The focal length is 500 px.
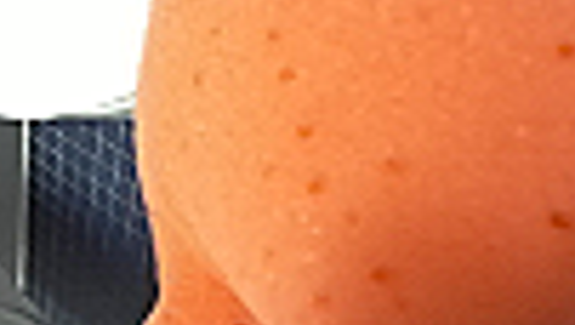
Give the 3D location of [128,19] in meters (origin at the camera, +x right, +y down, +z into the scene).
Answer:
(-0.068, -0.061, 0.203)

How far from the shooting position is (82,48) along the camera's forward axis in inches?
8.71

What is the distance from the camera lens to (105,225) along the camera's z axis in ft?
3.318

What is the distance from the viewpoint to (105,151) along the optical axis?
0.924 m

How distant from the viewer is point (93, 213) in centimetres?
102.1

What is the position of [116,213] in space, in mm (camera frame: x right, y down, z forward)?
(-344, 103, 980)

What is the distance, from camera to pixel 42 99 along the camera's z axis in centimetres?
25.1

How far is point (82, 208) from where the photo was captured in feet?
3.391

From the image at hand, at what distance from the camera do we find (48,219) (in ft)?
3.685

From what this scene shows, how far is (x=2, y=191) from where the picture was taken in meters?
1.077

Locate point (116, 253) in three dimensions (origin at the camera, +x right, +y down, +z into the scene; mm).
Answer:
(-360, 192, 1029)

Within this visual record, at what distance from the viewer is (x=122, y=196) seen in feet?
3.117
